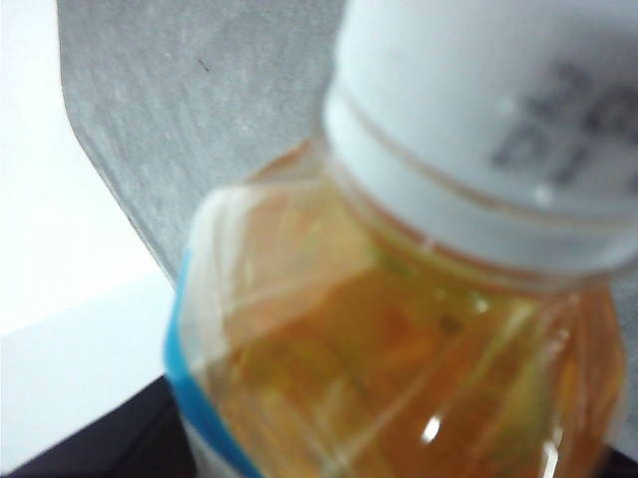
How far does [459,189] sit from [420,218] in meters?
0.026

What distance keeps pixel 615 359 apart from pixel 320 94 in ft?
0.721

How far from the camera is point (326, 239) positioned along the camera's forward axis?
233 millimetres

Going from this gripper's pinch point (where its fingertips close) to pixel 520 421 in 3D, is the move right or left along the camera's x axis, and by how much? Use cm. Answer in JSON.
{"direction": "right", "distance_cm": 3.2}

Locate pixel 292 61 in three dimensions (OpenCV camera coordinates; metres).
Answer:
(-0.022, -0.118, 0.298)

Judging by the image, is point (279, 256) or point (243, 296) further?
point (279, 256)

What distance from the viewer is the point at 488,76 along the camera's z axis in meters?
0.222

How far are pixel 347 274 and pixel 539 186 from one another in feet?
0.355

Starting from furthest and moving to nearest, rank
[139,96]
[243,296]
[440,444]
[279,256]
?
[139,96] → [279,256] → [243,296] → [440,444]

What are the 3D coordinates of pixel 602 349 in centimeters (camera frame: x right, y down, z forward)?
(13.0, 5.2, 21.5)

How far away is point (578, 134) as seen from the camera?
0.208 m

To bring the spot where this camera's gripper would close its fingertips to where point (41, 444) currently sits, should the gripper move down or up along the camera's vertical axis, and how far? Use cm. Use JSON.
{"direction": "down", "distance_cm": 23.8}

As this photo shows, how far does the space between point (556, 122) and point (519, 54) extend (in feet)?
0.119

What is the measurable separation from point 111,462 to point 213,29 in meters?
0.345

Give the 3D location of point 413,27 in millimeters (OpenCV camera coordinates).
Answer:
(45, -111, 237)

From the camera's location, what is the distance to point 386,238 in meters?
0.238

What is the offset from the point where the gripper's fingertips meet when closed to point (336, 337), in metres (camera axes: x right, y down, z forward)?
(0.002, 0.001, 0.021)

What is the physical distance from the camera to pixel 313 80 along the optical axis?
0.291 meters

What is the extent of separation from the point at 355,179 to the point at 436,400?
0.188 meters

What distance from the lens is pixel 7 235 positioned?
0.662m

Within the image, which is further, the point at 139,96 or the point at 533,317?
the point at 139,96

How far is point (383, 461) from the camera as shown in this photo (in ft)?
0.271

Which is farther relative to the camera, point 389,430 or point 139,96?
point 139,96

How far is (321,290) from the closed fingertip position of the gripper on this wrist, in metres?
0.052

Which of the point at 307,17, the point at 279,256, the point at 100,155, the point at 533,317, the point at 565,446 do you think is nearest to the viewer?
the point at 565,446

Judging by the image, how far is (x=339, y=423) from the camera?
84mm

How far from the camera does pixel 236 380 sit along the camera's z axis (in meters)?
0.100
